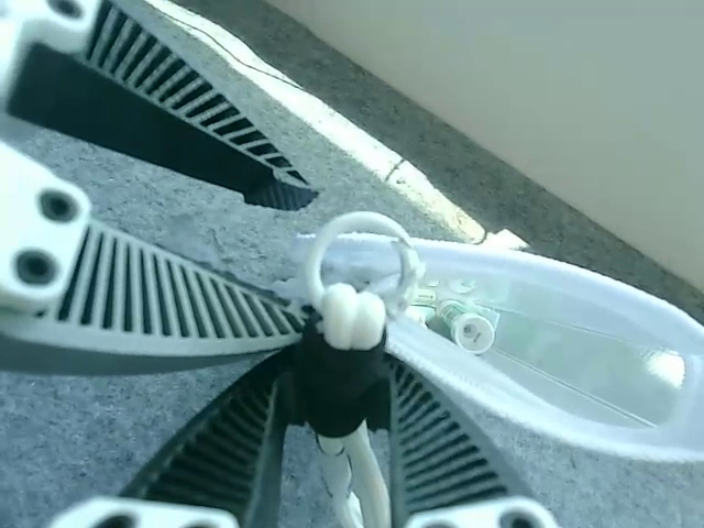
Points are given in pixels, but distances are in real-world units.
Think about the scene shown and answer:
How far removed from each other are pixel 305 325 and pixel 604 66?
40.9cm

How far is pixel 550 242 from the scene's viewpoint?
1.430 feet

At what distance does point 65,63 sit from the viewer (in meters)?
0.089

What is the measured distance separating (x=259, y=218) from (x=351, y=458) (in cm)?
24.5

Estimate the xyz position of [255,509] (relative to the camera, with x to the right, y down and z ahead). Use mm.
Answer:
(-17, 38, 76)

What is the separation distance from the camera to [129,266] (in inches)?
3.45

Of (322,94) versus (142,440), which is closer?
(142,440)

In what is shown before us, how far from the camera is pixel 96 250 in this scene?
3.29 inches

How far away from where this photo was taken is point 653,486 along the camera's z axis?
30.6cm

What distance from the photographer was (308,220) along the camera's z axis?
13.96 inches

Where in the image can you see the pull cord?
(353, 312)

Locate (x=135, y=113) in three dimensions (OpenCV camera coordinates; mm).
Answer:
(-47, -31, 102)

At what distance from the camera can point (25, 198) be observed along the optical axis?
2.79 inches

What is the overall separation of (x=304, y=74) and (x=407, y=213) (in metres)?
0.188

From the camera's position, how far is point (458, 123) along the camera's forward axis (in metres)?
0.505

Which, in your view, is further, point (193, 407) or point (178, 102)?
point (193, 407)

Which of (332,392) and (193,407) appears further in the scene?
(193,407)
